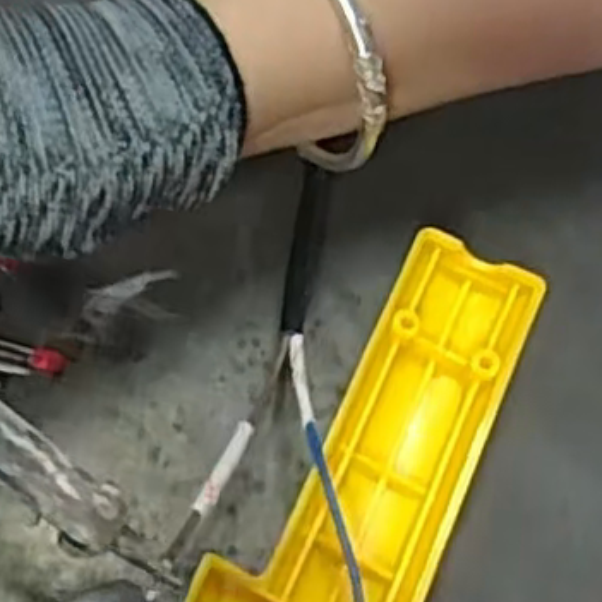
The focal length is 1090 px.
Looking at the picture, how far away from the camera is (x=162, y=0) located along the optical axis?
0.223m

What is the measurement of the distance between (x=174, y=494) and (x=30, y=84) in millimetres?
124

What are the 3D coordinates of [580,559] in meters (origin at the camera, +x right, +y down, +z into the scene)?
(0.070, 0.065, 0.301)

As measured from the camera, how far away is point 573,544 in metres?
0.302

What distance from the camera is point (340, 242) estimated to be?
1.056ft

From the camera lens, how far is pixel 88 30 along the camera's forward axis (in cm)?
21.9

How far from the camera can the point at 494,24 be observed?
0.261 m

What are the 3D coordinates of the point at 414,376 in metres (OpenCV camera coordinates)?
(0.028, 0.018, 0.284)

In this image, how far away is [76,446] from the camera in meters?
0.284

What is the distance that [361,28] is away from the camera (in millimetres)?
235

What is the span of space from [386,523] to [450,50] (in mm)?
112

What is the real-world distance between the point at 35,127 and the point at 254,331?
11.8 cm

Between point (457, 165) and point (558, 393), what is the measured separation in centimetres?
7.3

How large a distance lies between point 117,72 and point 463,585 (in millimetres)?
159

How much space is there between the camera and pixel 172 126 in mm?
221

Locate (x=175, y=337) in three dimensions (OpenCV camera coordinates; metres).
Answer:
(-0.035, 0.010, 0.303)

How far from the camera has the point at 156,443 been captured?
290 mm
